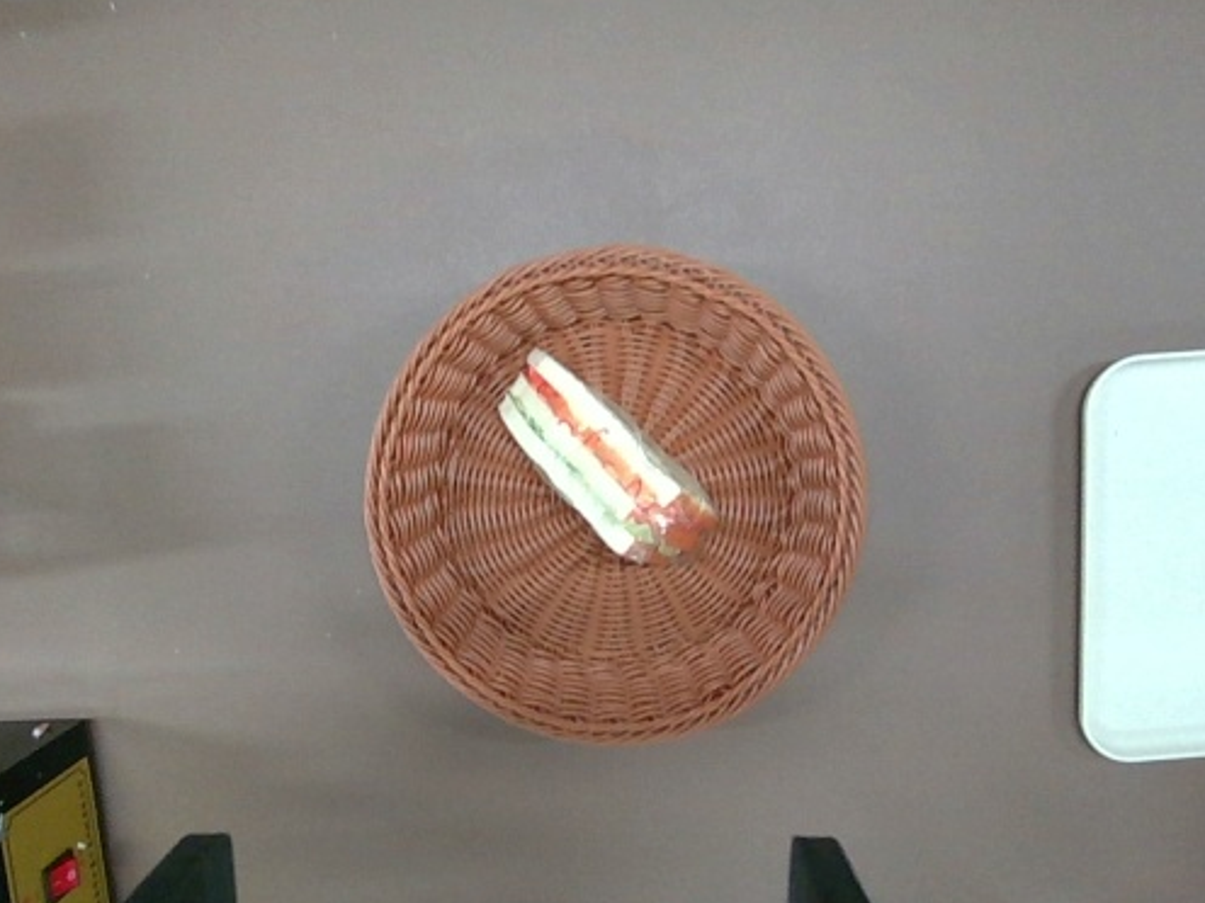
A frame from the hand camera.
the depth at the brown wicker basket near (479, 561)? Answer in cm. Approx. 60.5 cm
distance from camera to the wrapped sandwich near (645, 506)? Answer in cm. Approx. 48.5 cm
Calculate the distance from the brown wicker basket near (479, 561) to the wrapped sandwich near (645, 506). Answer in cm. Approx. 15.8 cm
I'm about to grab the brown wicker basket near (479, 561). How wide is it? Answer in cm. Approx. 29.1 cm
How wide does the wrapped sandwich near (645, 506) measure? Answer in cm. Approx. 5.2 cm
